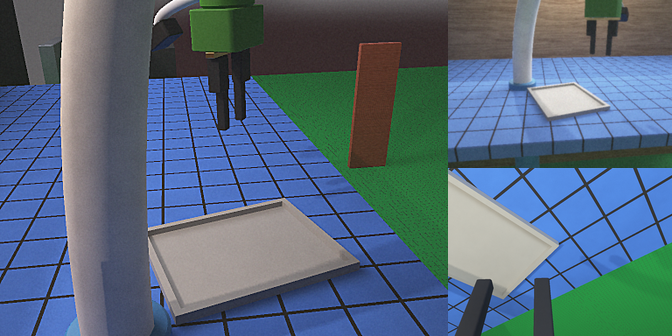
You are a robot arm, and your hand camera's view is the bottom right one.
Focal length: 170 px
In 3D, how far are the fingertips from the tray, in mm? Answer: about 148 millimeters
